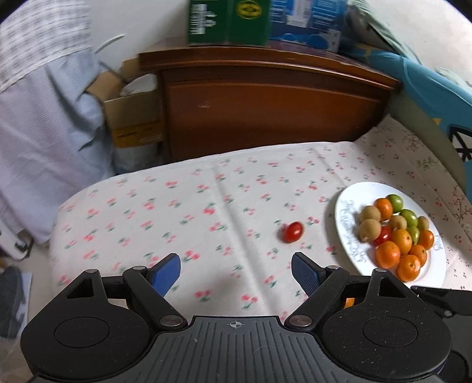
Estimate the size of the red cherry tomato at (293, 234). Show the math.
True size ≈ 2.1 cm
Endpoints: (291, 223), (295, 241)
Apparent size = sqrt((295 - 291)^2 + (241 - 223)^2) = 18 px
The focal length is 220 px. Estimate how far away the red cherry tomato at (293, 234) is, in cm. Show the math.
Depth = focal length * true size / apparent size = 220 * 2.1 / 18 = 25.7 cm
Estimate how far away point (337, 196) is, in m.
0.302
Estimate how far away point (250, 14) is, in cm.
21.7
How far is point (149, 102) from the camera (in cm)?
40.9
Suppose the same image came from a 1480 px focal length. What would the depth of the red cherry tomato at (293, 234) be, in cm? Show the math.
Depth = focal length * true size / apparent size = 1480 * 2.1 / 18 = 172.7 cm
